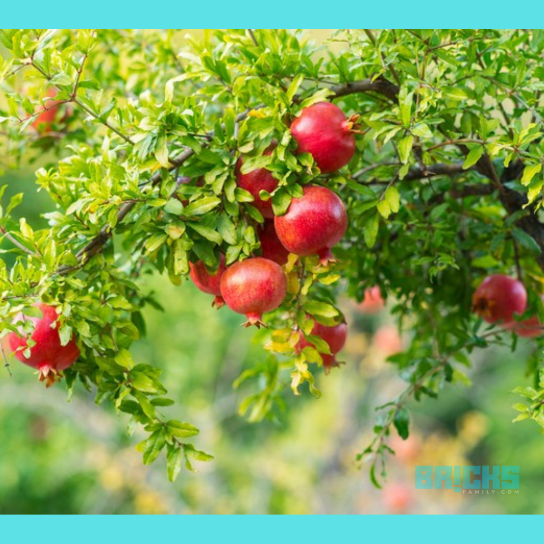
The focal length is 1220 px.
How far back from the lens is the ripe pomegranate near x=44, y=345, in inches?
I'd estimate 57.7 inches.
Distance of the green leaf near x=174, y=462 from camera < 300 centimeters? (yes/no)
Yes.
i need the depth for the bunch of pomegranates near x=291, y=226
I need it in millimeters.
That's 1431 millimeters.
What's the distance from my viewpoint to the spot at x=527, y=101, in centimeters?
Roughly 156.8 centimeters from the viewpoint.
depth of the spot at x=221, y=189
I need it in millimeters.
Roughly 1451 millimeters.
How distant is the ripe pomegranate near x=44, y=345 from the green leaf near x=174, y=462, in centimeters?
Around 21.1 centimeters, point to point.
